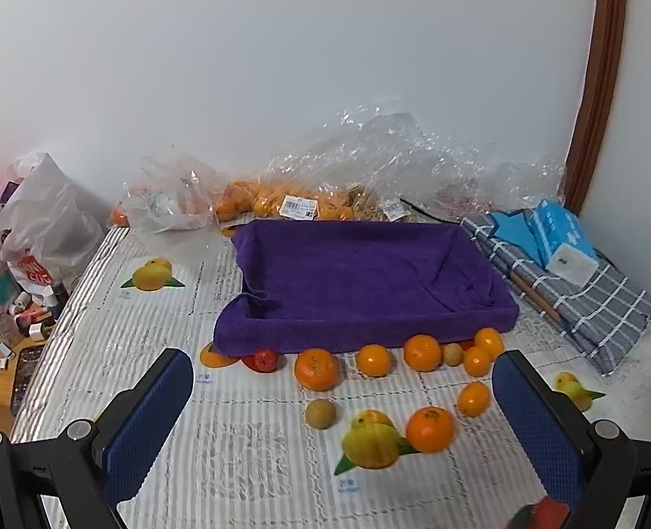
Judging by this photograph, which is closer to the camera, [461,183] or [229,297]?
[229,297]

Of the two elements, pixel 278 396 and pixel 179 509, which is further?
pixel 278 396

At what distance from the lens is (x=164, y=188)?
0.44m

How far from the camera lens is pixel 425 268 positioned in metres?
0.50

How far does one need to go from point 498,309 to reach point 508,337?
47mm

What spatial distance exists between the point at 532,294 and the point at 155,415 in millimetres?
488

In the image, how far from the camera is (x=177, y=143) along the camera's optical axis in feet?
1.96

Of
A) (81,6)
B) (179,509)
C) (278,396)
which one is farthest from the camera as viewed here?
(81,6)

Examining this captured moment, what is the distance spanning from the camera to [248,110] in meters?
0.58

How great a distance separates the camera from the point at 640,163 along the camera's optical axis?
1.699 ft

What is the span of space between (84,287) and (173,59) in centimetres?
39.7

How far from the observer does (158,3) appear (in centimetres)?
44.2

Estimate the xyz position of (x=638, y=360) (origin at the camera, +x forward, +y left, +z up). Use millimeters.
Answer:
(359, -445, -145)

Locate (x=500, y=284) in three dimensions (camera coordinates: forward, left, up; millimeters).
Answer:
(439, -231, -28)

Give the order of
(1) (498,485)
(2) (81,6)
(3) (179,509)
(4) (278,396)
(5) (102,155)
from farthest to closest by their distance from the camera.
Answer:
(5) (102,155), (2) (81,6), (4) (278,396), (1) (498,485), (3) (179,509)

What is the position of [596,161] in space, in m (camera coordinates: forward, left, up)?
(0.641, -0.628, 0.233)

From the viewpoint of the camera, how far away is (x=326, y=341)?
36.8 centimetres

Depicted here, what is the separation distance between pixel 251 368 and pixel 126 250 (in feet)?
0.96

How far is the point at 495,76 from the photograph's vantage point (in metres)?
0.58

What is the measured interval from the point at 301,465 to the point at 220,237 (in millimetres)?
367

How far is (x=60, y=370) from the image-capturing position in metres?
0.30

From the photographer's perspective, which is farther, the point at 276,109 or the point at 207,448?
the point at 276,109

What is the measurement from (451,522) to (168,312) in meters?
0.37
